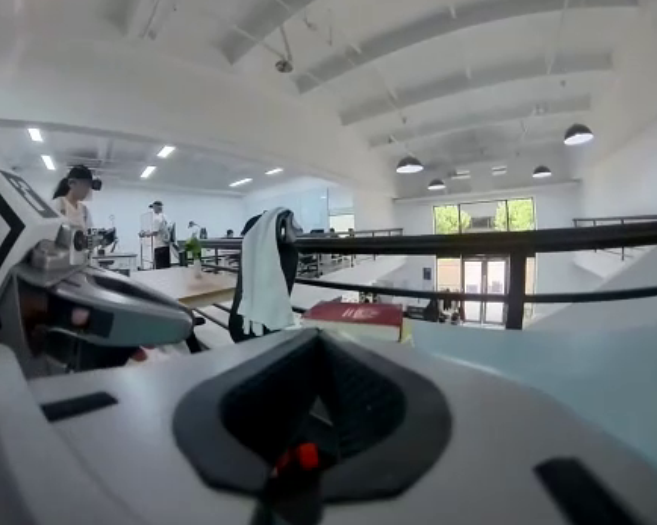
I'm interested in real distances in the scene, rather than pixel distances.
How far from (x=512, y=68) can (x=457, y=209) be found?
3903mm

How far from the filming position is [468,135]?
15.595 feet

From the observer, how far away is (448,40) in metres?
2.197

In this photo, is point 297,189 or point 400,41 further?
point 297,189

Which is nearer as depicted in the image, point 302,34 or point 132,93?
point 132,93

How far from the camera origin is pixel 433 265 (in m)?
7.262

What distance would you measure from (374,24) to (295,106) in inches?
82.84

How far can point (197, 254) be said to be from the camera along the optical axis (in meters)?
1.686

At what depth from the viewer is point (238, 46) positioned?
225.0cm

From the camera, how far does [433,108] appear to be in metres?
4.000

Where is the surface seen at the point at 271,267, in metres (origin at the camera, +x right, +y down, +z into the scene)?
(-0.239, 0.022, 0.956)

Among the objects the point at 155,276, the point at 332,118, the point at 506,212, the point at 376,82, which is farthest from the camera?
the point at 506,212

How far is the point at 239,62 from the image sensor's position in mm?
2559

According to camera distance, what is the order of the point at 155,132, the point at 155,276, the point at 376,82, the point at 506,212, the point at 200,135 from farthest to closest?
the point at 506,212
the point at 376,82
the point at 200,135
the point at 155,132
the point at 155,276

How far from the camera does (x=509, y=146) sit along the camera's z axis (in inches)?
188.00

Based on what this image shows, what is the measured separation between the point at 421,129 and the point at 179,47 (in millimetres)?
5286

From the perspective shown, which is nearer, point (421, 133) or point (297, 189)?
point (421, 133)

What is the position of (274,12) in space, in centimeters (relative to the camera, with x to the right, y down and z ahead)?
(-68.9, -300.0, 175.3)

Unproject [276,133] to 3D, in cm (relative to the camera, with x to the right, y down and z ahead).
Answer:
(-93.3, -222.1, 353.1)

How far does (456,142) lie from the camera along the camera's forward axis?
516.2 cm

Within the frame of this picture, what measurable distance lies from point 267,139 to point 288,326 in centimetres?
351.9

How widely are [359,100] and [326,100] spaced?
72.8 centimetres

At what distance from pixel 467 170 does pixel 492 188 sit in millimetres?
896
